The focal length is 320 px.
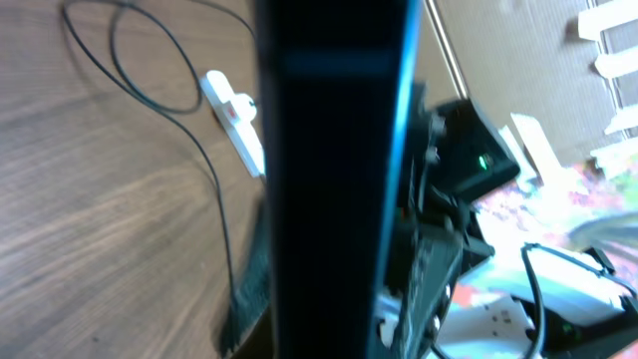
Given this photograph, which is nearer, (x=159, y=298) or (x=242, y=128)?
(x=159, y=298)

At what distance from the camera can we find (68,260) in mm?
305

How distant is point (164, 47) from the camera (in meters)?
0.537

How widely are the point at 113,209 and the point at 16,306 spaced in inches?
4.80

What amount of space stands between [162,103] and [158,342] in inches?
12.95

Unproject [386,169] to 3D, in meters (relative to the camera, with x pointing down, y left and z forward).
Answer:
(-0.002, -0.010, 0.048)

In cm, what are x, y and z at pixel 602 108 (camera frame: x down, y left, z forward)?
(-18.0, -70.1, 79.4)

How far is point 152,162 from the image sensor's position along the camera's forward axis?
0.432 metres

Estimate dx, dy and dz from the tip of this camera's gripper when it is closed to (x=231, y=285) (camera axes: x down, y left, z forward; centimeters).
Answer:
(12.3, 13.0, 38.6)

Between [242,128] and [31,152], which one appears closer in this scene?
[31,152]

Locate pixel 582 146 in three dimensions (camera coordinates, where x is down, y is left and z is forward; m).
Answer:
(-0.090, -0.683, 0.833)

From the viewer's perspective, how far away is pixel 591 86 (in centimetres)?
78.4

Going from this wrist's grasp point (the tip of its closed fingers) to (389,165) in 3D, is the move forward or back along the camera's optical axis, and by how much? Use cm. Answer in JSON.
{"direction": "back", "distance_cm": 4.8}

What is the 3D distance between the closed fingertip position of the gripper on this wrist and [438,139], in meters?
0.166

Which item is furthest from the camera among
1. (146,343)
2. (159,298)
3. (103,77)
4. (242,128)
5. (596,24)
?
(596,24)

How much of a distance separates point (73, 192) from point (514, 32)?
0.941m

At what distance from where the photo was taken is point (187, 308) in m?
0.402

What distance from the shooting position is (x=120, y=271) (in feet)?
1.127

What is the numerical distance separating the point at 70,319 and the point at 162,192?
17.8cm

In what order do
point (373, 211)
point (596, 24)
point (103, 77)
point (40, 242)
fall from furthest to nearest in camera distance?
point (596, 24) → point (103, 77) → point (40, 242) → point (373, 211)

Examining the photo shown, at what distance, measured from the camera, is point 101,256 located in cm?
33.3

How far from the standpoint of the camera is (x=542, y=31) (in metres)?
0.771

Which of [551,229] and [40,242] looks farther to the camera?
[551,229]

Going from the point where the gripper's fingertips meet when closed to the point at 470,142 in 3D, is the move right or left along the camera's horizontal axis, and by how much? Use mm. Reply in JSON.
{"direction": "right", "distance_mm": 101}

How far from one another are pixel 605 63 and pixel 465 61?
1.028 ft

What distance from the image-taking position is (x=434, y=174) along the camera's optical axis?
0.229 m

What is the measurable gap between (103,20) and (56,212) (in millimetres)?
287
